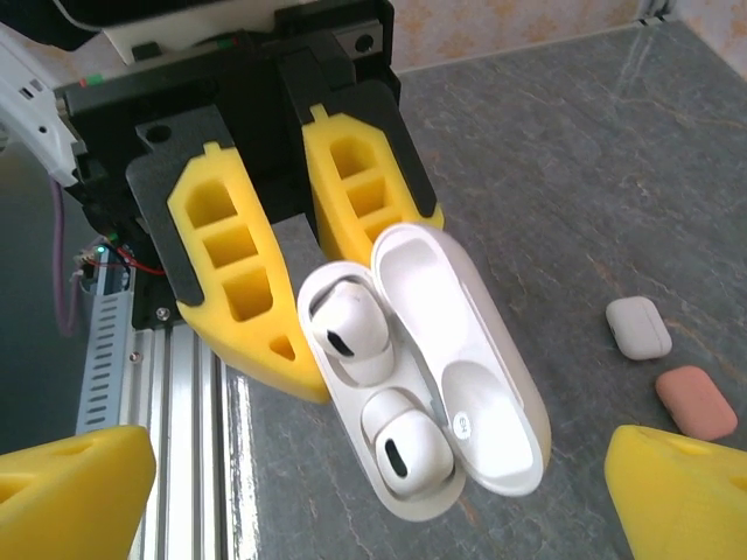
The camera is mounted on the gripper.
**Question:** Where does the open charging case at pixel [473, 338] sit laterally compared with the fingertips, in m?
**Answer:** Right by 0.018 m

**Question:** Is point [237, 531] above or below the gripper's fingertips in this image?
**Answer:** Below

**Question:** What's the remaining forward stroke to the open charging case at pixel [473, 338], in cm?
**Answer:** Roughly 0.7 cm

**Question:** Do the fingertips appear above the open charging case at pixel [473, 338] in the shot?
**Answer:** No

